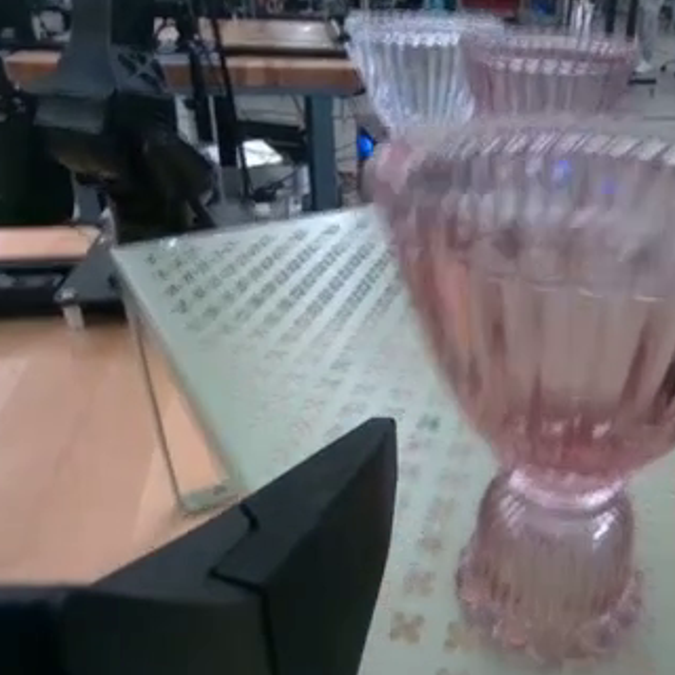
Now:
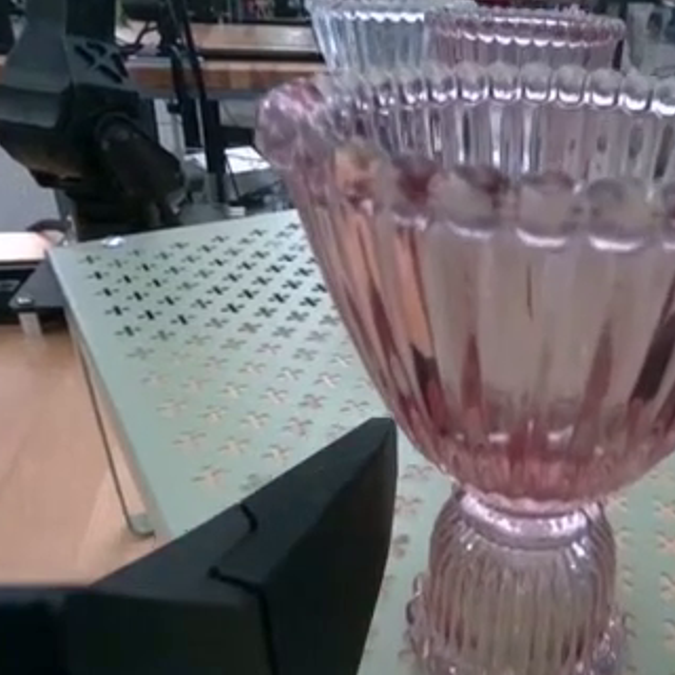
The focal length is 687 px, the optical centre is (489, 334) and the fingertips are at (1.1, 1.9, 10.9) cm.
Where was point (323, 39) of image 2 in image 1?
[362, 58]
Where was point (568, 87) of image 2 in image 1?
[594, 138]
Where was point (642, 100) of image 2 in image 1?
[655, 149]
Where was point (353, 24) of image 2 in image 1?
[390, 47]
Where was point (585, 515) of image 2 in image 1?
[614, 491]
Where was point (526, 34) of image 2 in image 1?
[550, 61]
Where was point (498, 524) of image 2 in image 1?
[541, 497]
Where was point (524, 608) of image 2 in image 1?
[560, 567]
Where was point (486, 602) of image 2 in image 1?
[528, 562]
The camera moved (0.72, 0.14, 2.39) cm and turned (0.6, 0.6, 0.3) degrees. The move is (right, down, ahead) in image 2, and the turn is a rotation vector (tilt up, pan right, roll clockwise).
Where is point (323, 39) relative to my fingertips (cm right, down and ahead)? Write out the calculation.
Same point in image 1: (362, 58)
Lens distortion: small
Corrected for the turn = (362, 58) rotated by (-0.6, -0.6, -0.3) degrees = (354, 66)
Shift in x = 354 - 323 = 31 px
Pixels from centre = 354 - 489 = -135 px
Depth = (focal length * move right - pixels from centre * move ahead) / shift = (687 * 0.72 - (-135) * 2.39) / 31 = (494.64 - (-322.65)) / 31 = 817.29 / 31 = 26.4 cm
Right of the camera = (x - centre x) * depth / focal length = (323 - 489) * 26.4 / 687 = -6.4 cm
Down from the camera = (y - centre y) * depth / focal length = (39 - 334) * 26.4 / 687 = -11.3 cm
Offset = (right, down, depth) - fingertips = (-6.4, -11.3, 26.4) - (1.1, 1.9, 10.9) = (-7.5, -13.2, 15.5) cm
Would the fingertips close on that exact spot? no
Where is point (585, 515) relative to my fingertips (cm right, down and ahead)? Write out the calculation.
Same point in image 1: (614, 491)
Lens distortion: small
Corrected for the turn = (614, 491) rotated by (-0.6, -0.6, -0.3) degrees = (608, 498)
Shift in x = 608 - 585 = 23 px
Pixels from centre = 608 - 489 = 119 px
Depth = (focal length * move right - pixels from centre * move ahead) / shift = (687 * 0.72 - 119 * 2.39) / 23 = (494.64 - 284.41) / 23 = 210.23 / 23 = 9.1 cm
Right of the camera = (x - centre x) * depth / focal length = (585 - 489) * 9.1 / 687 = 1.3 cm
Down from the camera = (y - centre y) * depth / focal length = (515 - 334) * 9.1 / 687 = 2.4 cm
Offset = (right, down, depth) - fingertips = (1.3, 2.4, 9.1) - (1.1, 1.9, 10.9) = (0.2, 0.5, -1.8) cm
Would the fingertips close on that exact spot? yes
